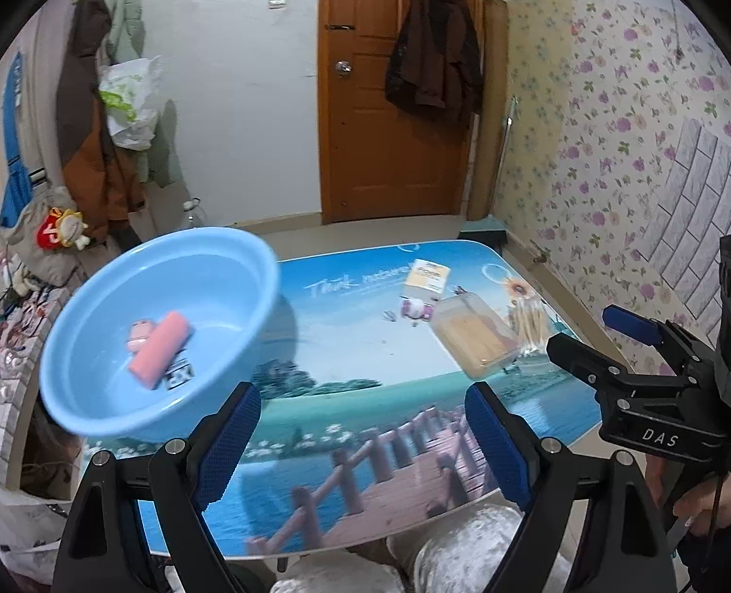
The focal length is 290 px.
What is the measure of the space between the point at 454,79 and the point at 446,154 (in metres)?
0.515

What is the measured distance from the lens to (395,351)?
0.941 feet

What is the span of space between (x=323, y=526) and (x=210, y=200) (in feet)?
5.245

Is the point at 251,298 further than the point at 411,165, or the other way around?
the point at 411,165

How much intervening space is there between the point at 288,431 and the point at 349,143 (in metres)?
1.477

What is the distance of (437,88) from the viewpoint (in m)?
1.075

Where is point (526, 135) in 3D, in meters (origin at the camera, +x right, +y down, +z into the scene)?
(0.828, -0.837, 1.176)

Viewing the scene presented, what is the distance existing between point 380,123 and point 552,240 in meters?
1.051

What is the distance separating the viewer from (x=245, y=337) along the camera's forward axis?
16.8 cm

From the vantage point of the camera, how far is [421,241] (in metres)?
1.550

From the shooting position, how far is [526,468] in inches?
2.35

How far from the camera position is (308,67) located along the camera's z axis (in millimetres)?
1057

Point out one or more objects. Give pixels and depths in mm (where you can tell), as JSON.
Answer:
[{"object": "pink roll", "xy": [162, 349], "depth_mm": 241}, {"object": "blue basin", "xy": [102, 364]}, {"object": "small yellow-and-white carton", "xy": [423, 281], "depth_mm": 343}, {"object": "table", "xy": [392, 411], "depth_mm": 234}]

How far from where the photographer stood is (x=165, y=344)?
247mm

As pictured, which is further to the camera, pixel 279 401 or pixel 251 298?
pixel 251 298

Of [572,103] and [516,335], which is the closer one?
[516,335]

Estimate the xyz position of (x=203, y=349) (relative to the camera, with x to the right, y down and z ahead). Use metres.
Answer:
(-0.174, 0.056, 0.275)

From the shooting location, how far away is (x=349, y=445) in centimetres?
20.8
